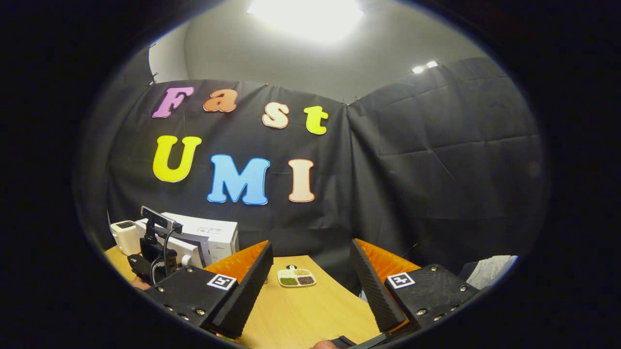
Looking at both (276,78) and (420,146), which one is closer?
(420,146)

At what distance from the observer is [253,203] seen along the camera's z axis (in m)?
0.80

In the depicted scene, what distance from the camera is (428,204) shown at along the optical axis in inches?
22.24

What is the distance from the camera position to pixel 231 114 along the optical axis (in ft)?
2.68

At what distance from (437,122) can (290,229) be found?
1025mm

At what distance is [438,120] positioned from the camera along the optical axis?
20.33 inches

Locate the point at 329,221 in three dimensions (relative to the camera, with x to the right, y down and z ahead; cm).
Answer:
(11.4, 31.5, 94.6)

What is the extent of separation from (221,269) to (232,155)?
32.98 inches

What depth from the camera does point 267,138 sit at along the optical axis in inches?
35.35

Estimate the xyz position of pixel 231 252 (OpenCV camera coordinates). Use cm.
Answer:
(-26.2, 27.8, 40.3)

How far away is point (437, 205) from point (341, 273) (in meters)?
0.76

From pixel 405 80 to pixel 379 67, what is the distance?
3.804ft

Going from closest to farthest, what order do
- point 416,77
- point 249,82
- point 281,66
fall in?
point 416,77 → point 249,82 → point 281,66

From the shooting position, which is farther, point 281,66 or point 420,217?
point 281,66

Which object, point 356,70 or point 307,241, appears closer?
point 307,241

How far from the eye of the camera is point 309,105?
1.07 m

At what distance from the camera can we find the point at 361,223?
86.9cm

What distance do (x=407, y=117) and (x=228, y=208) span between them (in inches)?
44.77

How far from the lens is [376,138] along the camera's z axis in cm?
89.0

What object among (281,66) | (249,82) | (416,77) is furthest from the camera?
(281,66)

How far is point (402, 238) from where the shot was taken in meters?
0.69

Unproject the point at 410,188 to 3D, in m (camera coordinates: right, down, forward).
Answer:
(0.485, 0.060, 0.657)

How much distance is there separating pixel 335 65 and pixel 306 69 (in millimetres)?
394
